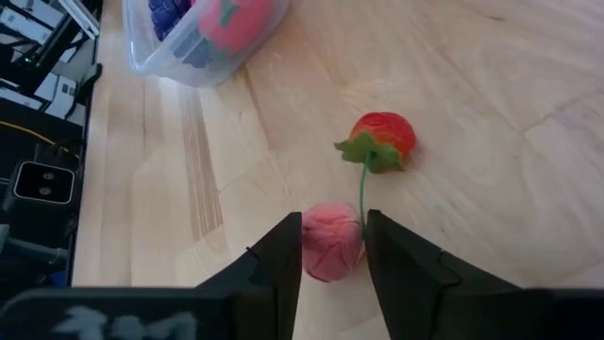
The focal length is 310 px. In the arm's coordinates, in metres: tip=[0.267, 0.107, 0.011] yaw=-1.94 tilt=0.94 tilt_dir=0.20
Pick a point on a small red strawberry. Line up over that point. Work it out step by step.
Small red strawberry: pixel (381, 139)
Going straight down, the gripper lands at: (332, 223)
Error right in the picture ≈ 0.018 m
Error up in the picture ≈ 0.031 m
Picture right, in the arm's axes = (cos(yaw), sin(yaw)) = (cos(-1.94), sin(-1.94)) = (-0.361, -0.933)
Picture up, in the arm's axes = (-sin(yaw), cos(yaw)) = (0.933, -0.361)
Move = error right × picture right + error up × picture up = 0.018 × (-0.361, -0.933) + 0.031 × (0.933, -0.361) = (0.022, -0.028) m
Target = tip + move = (0.267, 0.107) + (0.022, -0.028) = (0.289, 0.079) m
Length of the move = √(0.022² + (-0.028)²) = 0.036 m
Already lined up (within 0.02 m)? 0.036 ≥ 0.02, so no
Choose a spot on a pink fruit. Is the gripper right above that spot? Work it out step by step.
Pink fruit: pixel (331, 250)
Going straight down, the gripper lands at: (332, 223)
Error right in the picture ≈ 0.000 m
Error up in the picture ≈ -0.010 m
Picture right, in the arm's axes = (cos(yaw), sin(yaw)) = (cos(-1.94), sin(-1.94)) = (-0.361, -0.933)
Picture up, in the arm's axes = (-sin(yaw), cos(yaw)) = (0.933, -0.361)
Move = error right × picture right + error up × picture up = 0.000 × (-0.361, -0.933) + (-0.010) × (0.933, -0.361) = (-0.009, 0.004) m
Target = tip + move = (0.267, 0.107) + (-0.009, 0.004) = (0.258, 0.111) m
Length of the move = √((-0.009)² + 0.004²) = 0.010 m
Lined up (within 0.02 m)? 0.010 < 0.02, so yes
